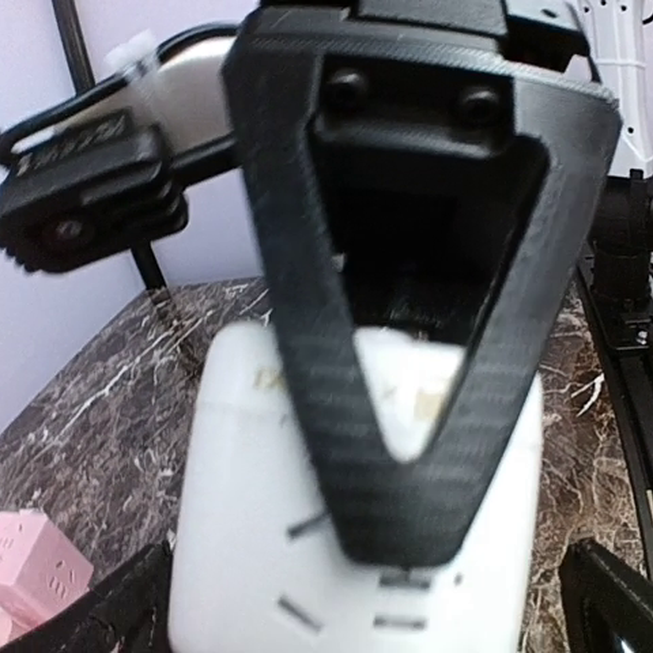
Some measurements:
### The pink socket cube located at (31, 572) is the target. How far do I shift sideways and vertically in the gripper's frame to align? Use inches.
left: 8.1 inches and down: 5.2 inches

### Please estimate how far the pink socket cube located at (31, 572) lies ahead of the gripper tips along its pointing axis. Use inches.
2.6 inches

